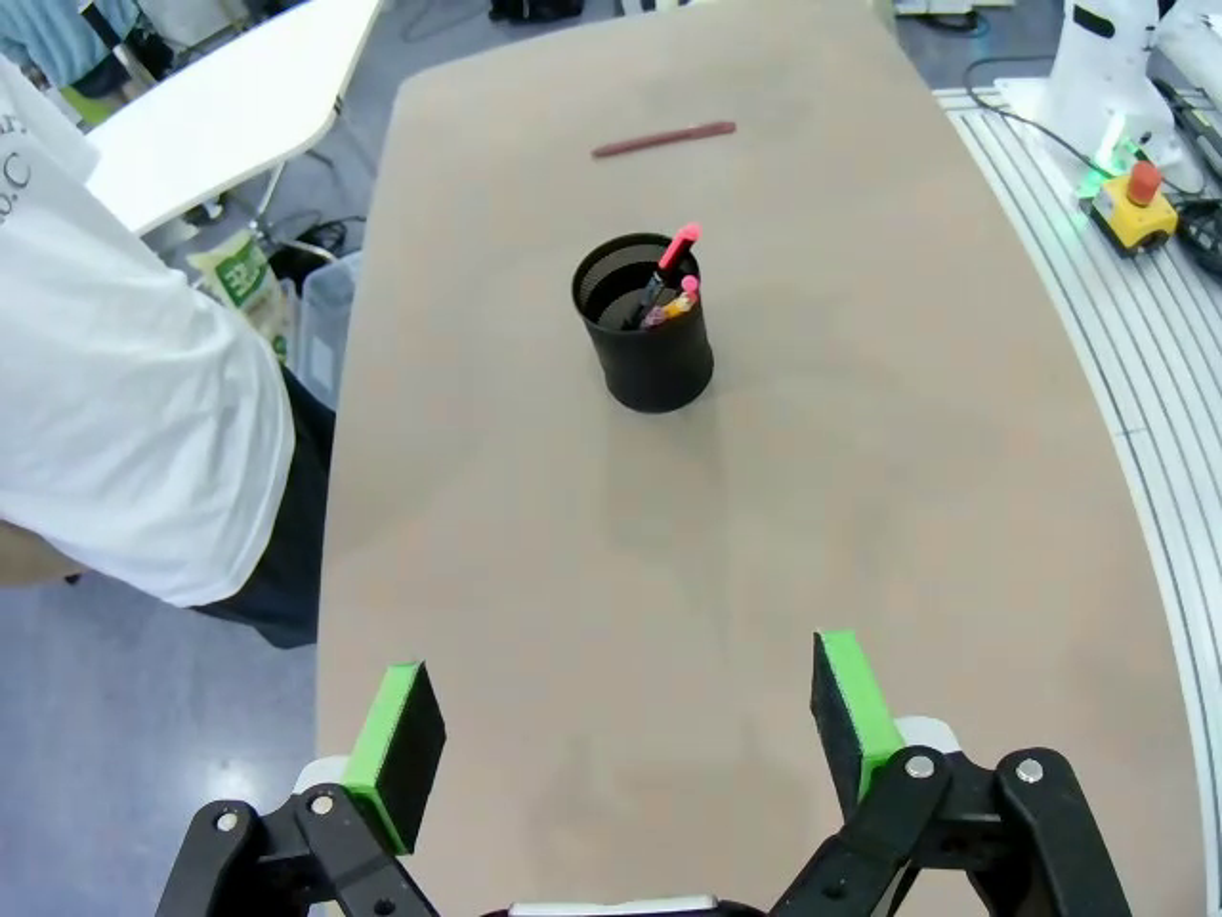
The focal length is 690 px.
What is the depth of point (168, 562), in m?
0.583
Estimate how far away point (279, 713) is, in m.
1.485
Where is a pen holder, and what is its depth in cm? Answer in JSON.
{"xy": [655, 367], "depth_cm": 44.4}
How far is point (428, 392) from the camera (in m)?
0.551
